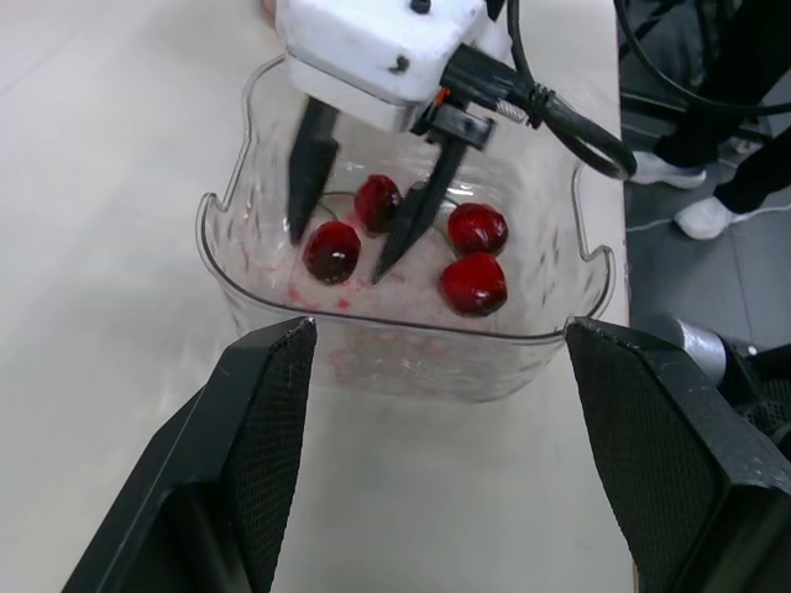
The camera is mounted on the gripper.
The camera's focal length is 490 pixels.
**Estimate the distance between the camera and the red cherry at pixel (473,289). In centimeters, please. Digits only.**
23.1

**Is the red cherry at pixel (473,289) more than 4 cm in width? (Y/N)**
N

